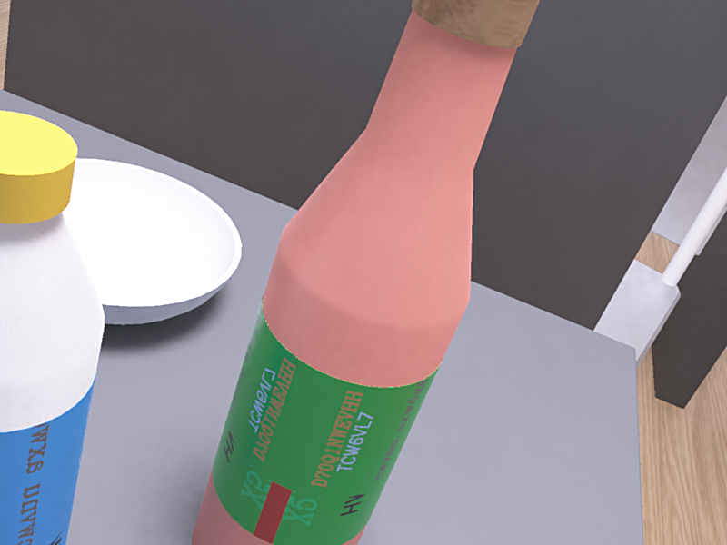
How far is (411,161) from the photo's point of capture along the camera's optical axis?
222 millimetres

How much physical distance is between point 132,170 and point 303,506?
0.26m

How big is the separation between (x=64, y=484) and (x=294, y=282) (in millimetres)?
89

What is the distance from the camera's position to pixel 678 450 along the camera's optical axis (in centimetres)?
187.9

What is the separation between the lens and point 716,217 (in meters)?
1.40

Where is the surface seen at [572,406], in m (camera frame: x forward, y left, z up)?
(0.467, -0.115, -0.074)

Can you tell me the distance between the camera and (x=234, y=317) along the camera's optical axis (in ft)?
1.45

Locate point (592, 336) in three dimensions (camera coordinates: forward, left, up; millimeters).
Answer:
(535, -144, -40)

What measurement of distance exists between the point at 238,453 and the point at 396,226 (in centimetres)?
10.0

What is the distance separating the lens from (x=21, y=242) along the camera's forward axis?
0.20 m

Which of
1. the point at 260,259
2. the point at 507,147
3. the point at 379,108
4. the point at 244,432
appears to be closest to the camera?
the point at 379,108

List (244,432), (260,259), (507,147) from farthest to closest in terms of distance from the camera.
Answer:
1. (507,147)
2. (260,259)
3. (244,432)

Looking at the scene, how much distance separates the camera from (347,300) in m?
0.23

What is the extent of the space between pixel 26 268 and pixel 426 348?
0.11 m

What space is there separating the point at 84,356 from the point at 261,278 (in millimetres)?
259

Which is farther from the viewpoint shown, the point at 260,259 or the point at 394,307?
the point at 260,259

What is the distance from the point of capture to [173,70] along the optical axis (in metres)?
0.71

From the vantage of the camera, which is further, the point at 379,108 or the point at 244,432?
the point at 244,432

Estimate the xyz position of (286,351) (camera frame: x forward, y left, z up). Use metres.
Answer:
(0.248, 0.022, -0.023)

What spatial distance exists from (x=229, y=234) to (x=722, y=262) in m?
1.73

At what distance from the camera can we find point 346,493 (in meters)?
0.27

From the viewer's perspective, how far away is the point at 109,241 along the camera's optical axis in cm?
45.7
